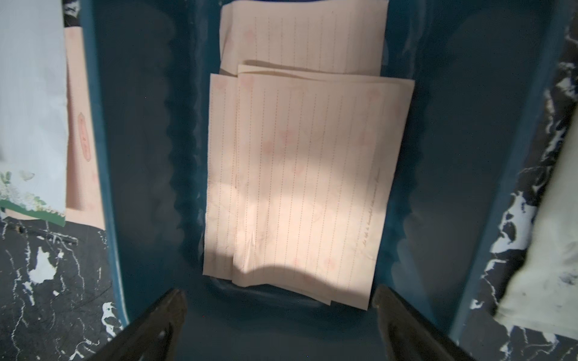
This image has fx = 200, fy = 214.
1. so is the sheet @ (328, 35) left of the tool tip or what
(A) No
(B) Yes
(A) No
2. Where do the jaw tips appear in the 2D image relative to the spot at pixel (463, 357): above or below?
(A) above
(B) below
(A) above
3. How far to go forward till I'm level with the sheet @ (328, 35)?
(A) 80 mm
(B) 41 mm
(A) 80 mm
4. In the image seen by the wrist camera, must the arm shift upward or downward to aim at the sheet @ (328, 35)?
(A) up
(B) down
(A) up
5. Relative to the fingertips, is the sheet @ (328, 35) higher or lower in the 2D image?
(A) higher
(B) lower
(A) higher
